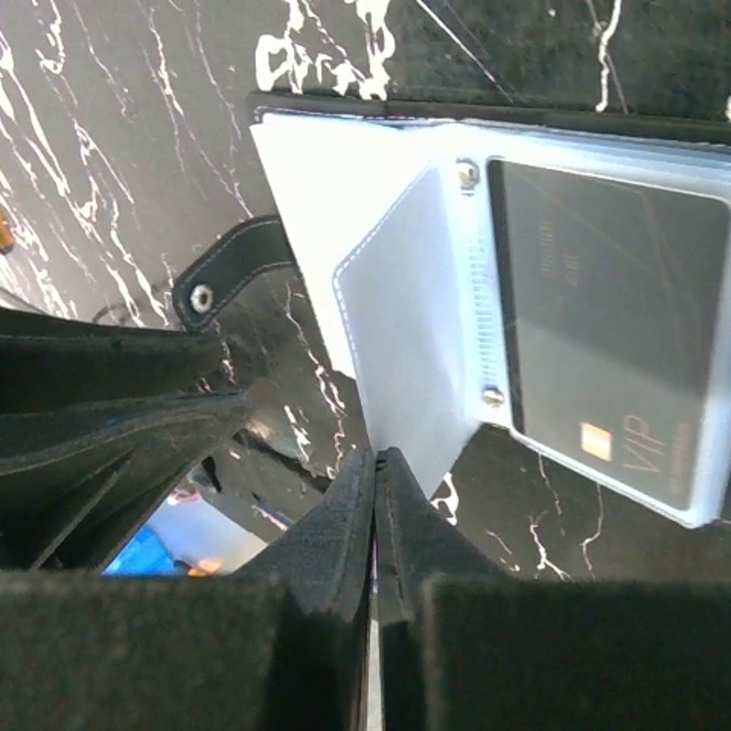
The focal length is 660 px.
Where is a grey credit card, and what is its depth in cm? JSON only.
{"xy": [612, 244], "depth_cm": 13.6}
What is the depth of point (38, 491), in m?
0.177
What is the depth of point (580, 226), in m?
0.139
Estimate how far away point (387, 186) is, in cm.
17.3
